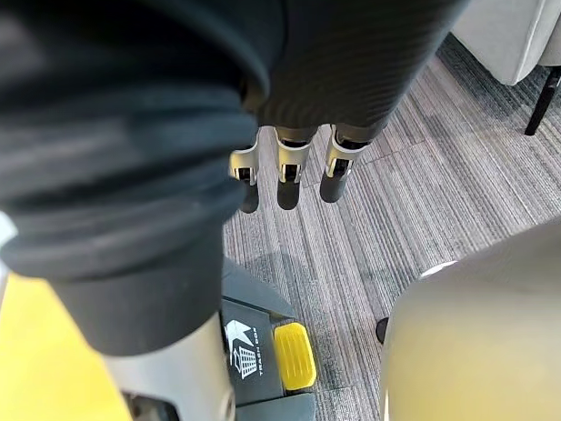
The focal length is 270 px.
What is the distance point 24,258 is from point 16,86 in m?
0.03

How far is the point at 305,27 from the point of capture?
0.167 feet

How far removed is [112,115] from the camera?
1.56 inches

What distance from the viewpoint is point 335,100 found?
75 millimetres

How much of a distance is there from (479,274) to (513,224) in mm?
565

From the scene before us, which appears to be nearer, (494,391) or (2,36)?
(2,36)

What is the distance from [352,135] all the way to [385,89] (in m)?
0.04

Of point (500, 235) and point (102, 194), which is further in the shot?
point (500, 235)

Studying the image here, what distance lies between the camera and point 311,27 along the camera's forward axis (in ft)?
0.17

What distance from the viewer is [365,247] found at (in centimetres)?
61.9

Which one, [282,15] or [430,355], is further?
[430,355]

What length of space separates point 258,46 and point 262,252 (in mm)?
676

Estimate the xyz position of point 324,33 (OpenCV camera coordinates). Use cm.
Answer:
(0.8, -3.3, 5.3)

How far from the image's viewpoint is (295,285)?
640 mm

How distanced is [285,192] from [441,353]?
0.11 meters

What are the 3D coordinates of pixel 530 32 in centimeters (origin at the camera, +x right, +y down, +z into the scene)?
(36.9, -26.3, 41.5)

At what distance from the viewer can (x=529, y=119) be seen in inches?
23.37

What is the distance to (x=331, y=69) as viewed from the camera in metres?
0.06

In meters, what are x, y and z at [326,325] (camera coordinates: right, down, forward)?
(0.098, 0.244, 0.575)

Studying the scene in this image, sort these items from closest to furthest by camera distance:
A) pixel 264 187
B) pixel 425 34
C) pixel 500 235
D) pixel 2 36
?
1. pixel 2 36
2. pixel 425 34
3. pixel 500 235
4. pixel 264 187

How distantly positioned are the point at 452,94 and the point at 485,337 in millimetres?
783

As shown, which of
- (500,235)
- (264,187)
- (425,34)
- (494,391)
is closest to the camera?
(425,34)

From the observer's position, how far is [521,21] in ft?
1.39
